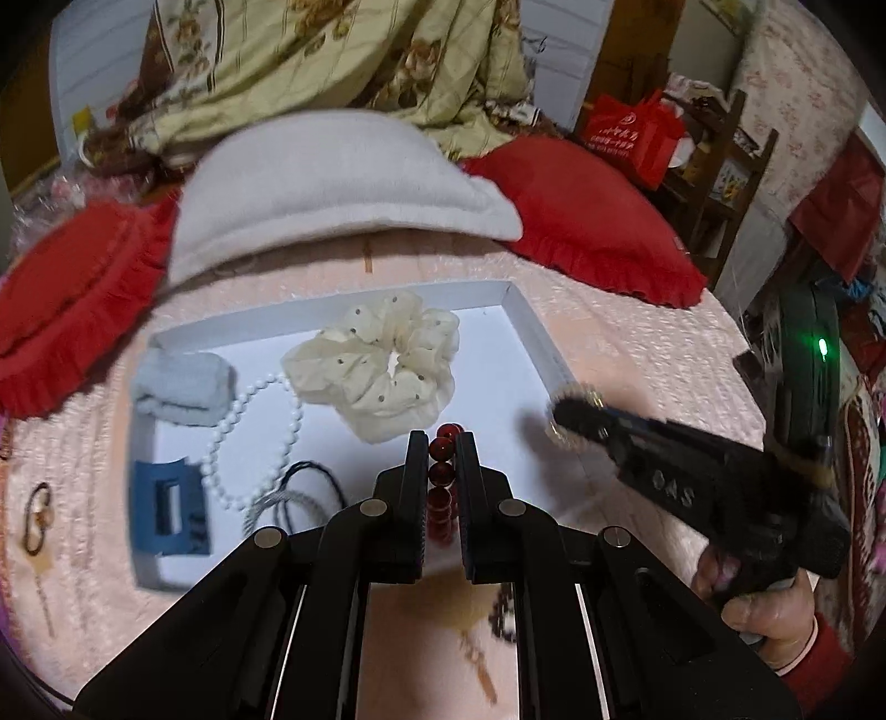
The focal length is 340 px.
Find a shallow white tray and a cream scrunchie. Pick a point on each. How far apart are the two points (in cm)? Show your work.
Shallow white tray: at (532, 327), depth ≈ 29.2 cm
Cream scrunchie: at (382, 363), depth ≈ 23.2 cm
Gap across the image ≈ 12.5 cm
Depth gap = 29.2 − 23.2 = 6.0 cm
Total distance = √(gap across the image² + depth gap²) = √(12.5² + 6.0²) = 13.9 cm
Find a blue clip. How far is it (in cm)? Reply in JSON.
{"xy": [172, 510], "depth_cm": 16.4}
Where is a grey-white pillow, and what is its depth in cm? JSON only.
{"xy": [333, 188], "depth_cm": 27.8}
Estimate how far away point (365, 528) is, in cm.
7.1
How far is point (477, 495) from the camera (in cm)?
8.3
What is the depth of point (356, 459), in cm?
21.9
